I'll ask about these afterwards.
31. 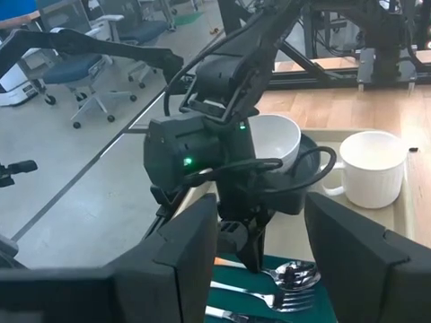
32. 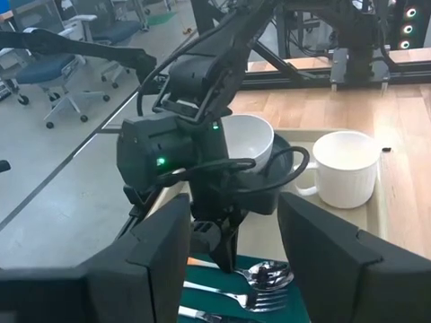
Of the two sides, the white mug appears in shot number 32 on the right.
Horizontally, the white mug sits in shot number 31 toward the right.
